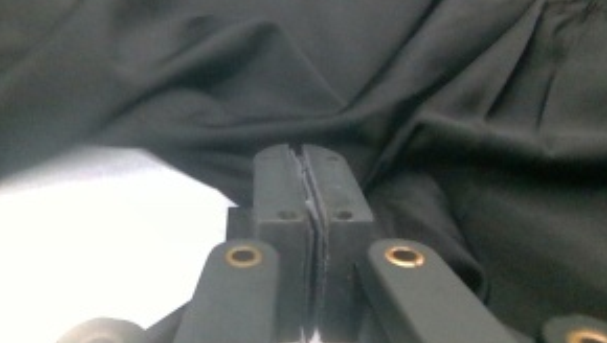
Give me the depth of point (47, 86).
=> about 131 mm
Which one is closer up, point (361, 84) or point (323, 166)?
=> point (323, 166)
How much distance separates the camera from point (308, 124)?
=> about 140 mm
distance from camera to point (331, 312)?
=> about 80 mm
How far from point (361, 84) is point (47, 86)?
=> about 102 mm
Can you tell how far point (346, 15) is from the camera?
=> about 176 mm
